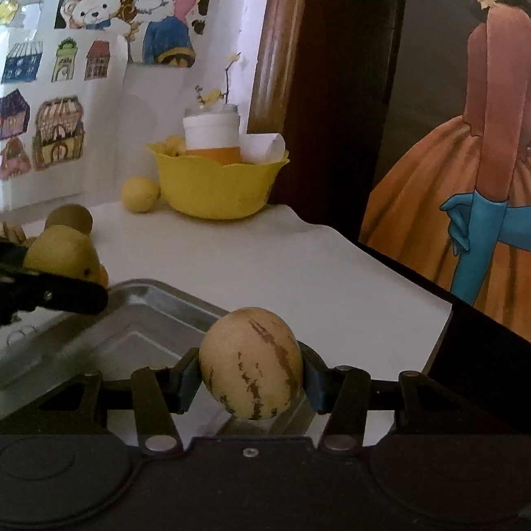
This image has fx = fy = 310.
[request] Which one is farther, camera-wise: the metal tray or the pale striped melon? Answer in a sentence.
[reply] Of the metal tray and the pale striped melon, the camera is farther from the metal tray.
[request] Tell me the width of the pale striped melon in the real world. I need it in cm. Answer in a sentence.
[reply] The estimated width of the pale striped melon is 4.2 cm.
[request] Tell me how far it is between the pale striped melon @ x=250, y=361 and the metal tray @ x=150, y=310. I need it in cm. Answer in a sentence.
[reply] The real-world distance between the pale striped melon and the metal tray is approximately 17.3 cm.
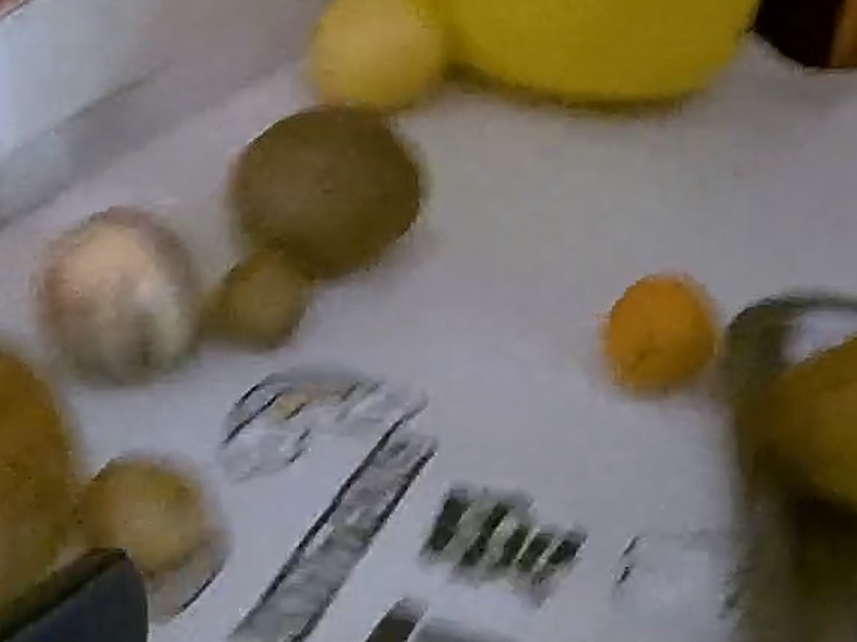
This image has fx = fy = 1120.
[request] Which one is farther, camera-wise: the yellow bowl or the small orange? Answer in a sentence.
[reply] Of the yellow bowl and the small orange, the camera is farther from the yellow bowl.
[request] Tell me the width of the small orange in the real world. I need it in cm. Tell me briefly.
[reply] The estimated width of the small orange is 3.6 cm.
[request] Tell me how far it is between the yellow round fruit @ x=376, y=44 and the yellow bowl @ x=599, y=2. I need it in cm. Answer in a sentence.
[reply] The real-world distance between the yellow round fruit and the yellow bowl is approximately 9.8 cm.
